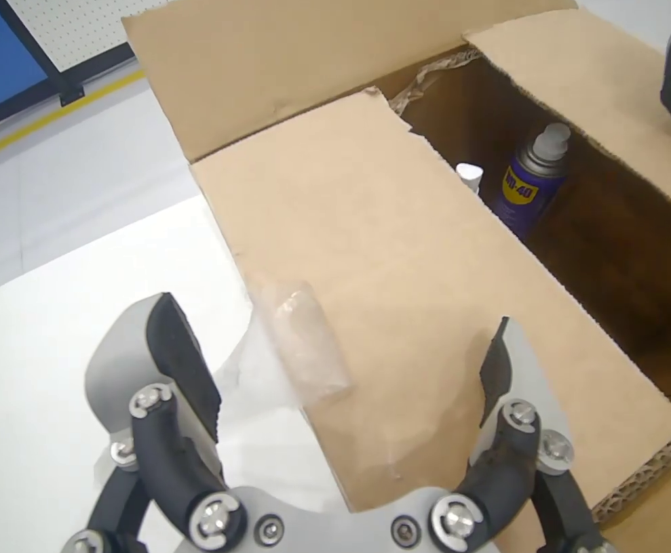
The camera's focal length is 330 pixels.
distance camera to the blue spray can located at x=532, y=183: 240 millimetres
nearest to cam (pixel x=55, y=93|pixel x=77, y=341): pixel x=77, y=341
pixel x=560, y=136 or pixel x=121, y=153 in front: pixel x=560, y=136
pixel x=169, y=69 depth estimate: 202 millimetres
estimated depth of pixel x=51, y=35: 1557 millimetres
